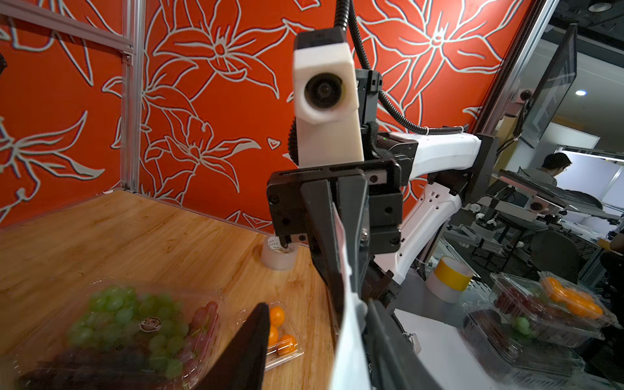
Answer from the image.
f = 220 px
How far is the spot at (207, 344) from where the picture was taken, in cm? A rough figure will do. about 31 cm
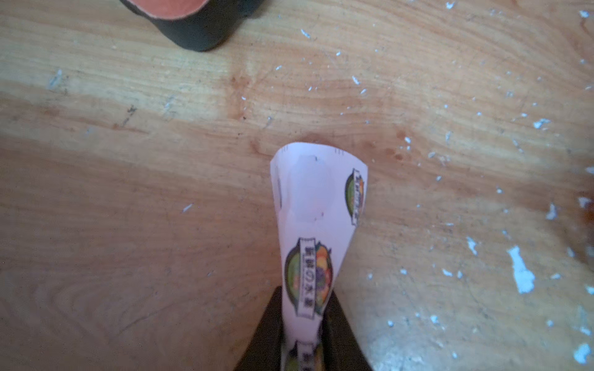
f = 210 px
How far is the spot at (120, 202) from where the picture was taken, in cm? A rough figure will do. about 11 cm
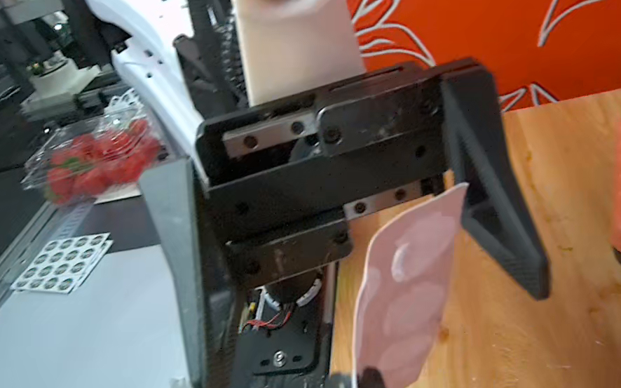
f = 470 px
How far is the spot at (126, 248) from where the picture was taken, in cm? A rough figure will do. about 76 cm
